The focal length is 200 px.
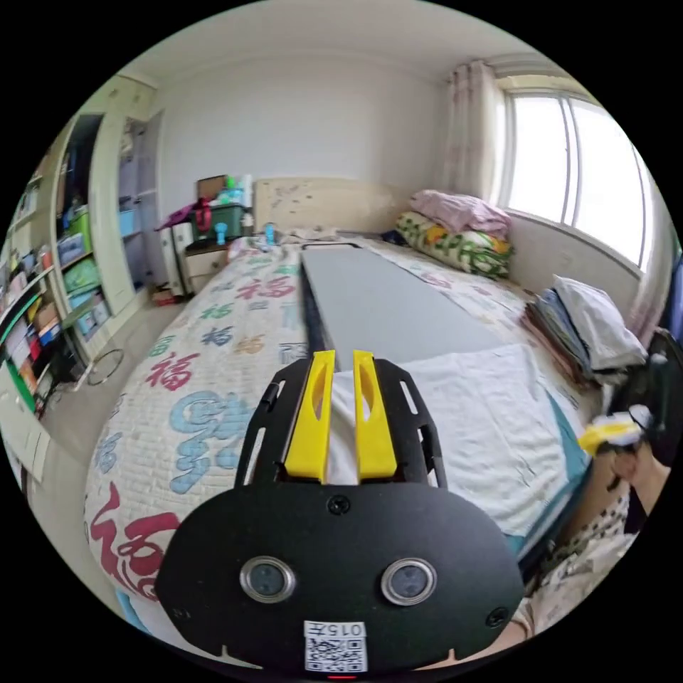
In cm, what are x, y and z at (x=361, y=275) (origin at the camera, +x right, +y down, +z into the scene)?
(11.6, -47.3, 123.3)

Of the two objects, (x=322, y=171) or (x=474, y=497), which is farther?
(x=322, y=171)

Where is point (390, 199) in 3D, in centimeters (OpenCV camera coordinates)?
(78.5, -252.3, 277.4)

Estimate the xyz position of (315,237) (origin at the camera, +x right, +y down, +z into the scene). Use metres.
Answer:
(-0.372, -1.473, 2.402)

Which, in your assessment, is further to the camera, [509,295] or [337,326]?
[509,295]

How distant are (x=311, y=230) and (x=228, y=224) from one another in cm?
121.9

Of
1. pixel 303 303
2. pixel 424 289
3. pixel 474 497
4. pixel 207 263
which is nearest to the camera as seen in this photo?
pixel 474 497

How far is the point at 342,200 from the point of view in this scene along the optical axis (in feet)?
8.800

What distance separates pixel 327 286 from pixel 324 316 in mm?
338

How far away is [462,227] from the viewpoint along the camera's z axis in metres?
1.725

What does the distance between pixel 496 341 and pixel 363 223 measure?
3.033 m

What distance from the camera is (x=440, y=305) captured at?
3.100 feet

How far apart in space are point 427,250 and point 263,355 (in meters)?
2.409

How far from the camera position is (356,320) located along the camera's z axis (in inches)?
30.62

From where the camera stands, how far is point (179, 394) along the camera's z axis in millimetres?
464

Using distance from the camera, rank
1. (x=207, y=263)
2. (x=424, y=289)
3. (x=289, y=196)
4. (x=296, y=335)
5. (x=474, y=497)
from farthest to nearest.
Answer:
(x=289, y=196), (x=207, y=263), (x=424, y=289), (x=296, y=335), (x=474, y=497)

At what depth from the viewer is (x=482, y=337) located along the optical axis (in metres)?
0.741

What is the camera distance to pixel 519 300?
55.70 inches

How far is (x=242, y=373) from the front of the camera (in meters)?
0.557

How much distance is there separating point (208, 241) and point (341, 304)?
267.6cm

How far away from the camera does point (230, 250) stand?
78.50 inches

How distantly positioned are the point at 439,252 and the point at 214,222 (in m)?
3.007

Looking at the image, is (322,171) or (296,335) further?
(322,171)
